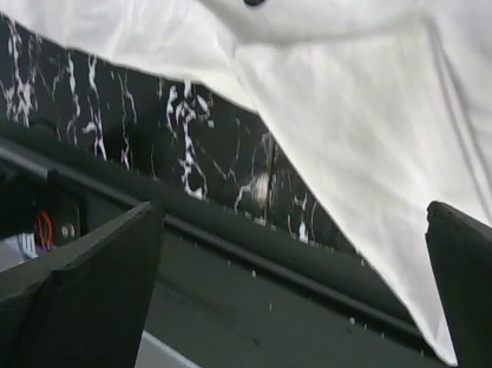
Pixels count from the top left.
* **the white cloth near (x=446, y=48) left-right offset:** right 3.2 inches
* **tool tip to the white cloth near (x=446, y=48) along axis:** 4.7 inches
